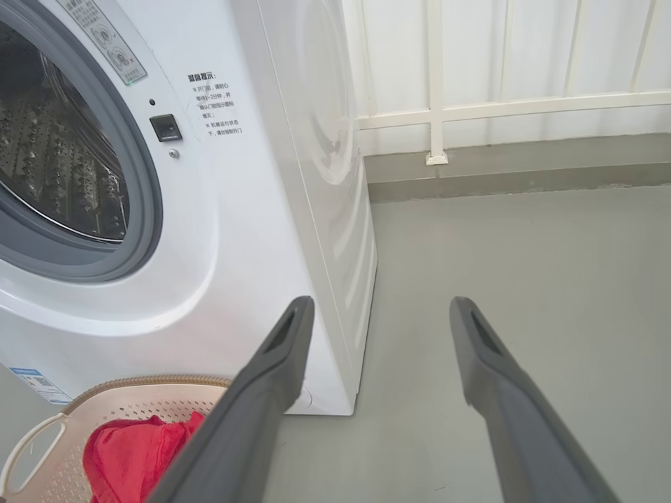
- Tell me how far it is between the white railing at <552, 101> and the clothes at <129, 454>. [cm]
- 126.6 cm.
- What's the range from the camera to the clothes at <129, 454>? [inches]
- 17.0 in.
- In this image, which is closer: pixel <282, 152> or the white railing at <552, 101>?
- Pixel <282, 152>.
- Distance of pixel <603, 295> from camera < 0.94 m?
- Yes.
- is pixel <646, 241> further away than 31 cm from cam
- Yes.
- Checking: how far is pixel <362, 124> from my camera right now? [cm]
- 109.0 cm.
